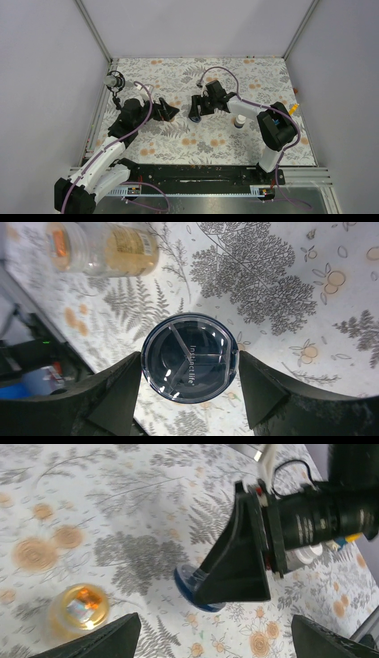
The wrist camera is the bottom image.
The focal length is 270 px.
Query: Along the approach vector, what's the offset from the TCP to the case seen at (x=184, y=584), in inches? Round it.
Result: about 4 in
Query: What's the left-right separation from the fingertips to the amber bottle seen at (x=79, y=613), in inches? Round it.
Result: left 4 in
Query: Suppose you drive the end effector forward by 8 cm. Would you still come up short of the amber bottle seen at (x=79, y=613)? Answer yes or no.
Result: no
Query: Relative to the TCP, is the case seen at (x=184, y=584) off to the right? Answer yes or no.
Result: no
